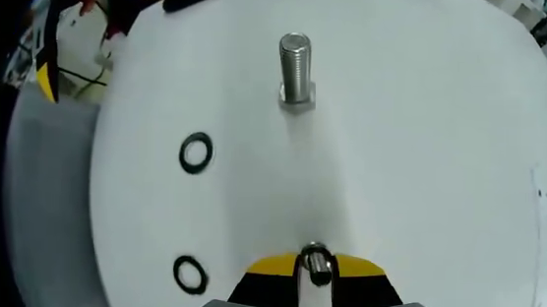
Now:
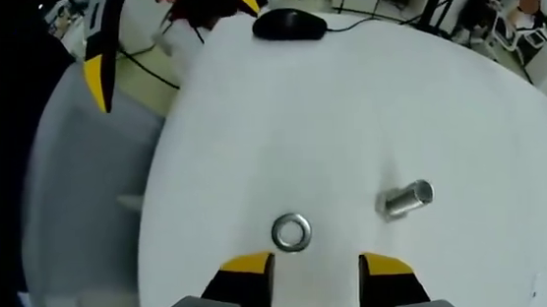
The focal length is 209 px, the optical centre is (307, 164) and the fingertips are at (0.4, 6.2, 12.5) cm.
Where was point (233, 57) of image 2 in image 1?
[150, 37]
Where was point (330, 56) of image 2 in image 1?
[232, 5]
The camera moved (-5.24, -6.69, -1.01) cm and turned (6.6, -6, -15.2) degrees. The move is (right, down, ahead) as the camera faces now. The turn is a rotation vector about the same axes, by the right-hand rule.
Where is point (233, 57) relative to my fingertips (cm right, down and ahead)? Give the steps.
Match in image 1: (150, 37)
Lens distortion: too large to triangulate
Depth: about 25.3 cm
Right of the camera: about -10.3 cm
Down from the camera: about -15.0 cm
Offset = (right, down, depth) - fingertips = (-10.3, -15.0, 25.3) - (0.4, 6.2, 12.5) = (-10.7, -21.2, 12.8) cm
Between the fingers? no
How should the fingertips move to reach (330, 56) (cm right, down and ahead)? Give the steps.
Match in image 1: (232, 5)
Lens distortion: too large to triangulate
Depth: about 25.1 cm
Right of the camera: about 3.0 cm
Down from the camera: about -14.4 cm
Offset = (right, down, depth) - fingertips = (3.0, -14.4, 25.1) - (0.4, 6.2, 12.5) = (2.6, -20.6, 12.6) cm
Between the fingers? no
